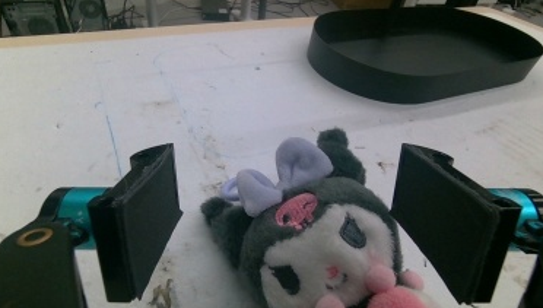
the plush toy @ (314, 241) z distance from camera = 120 millimeters
pixel (183, 152) camera range = 217 millimeters
farther target (pixel (248, 272), pixel (259, 159)) = pixel (259, 159)
estimated 3D distance, pixel (196, 243) to the plush toy @ (314, 241) = 75 millimeters
excess range of pixel (137, 121) relative to pixel (196, 243) = 67 millimeters
